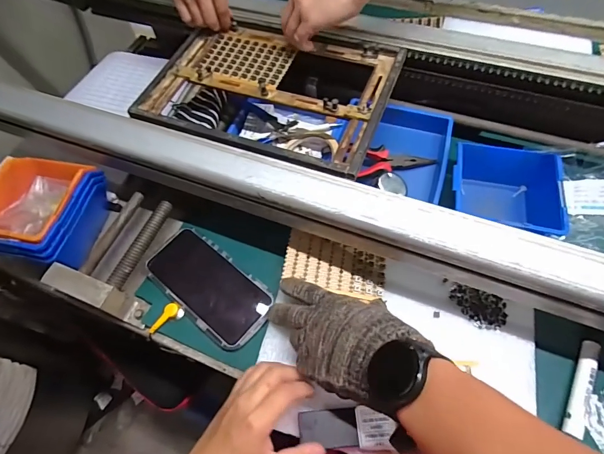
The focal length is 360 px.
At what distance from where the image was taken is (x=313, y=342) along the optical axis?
333 millimetres

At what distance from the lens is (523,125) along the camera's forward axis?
19.97 inches

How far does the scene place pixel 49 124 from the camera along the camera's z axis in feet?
1.51

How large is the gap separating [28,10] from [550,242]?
4.432ft

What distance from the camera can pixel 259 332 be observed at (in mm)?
413

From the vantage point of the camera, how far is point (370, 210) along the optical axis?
358 mm

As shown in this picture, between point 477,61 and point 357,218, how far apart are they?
0.29m

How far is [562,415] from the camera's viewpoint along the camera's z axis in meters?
0.36

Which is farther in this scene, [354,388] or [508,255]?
[508,255]

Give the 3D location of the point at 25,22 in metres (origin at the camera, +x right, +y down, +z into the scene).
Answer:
(-0.775, -0.572, 1.016)

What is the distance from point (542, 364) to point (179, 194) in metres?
0.47

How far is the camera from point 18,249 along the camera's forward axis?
0.41 metres

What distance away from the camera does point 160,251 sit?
1.534 feet

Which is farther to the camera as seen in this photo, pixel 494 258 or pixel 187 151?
pixel 187 151

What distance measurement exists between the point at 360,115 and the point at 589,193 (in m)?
0.32

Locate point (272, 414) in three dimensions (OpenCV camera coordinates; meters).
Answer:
(-0.026, 0.165, 0.321)

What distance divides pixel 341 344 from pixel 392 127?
35.7cm

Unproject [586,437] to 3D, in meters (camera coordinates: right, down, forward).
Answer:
(0.274, 0.202, 0.349)

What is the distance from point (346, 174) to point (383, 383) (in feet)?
0.68

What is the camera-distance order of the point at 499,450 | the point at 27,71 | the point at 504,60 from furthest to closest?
the point at 27,71
the point at 504,60
the point at 499,450

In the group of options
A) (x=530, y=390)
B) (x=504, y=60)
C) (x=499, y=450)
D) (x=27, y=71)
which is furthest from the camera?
(x=27, y=71)

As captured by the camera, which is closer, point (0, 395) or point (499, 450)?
point (499, 450)

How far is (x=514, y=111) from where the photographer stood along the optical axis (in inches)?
19.73
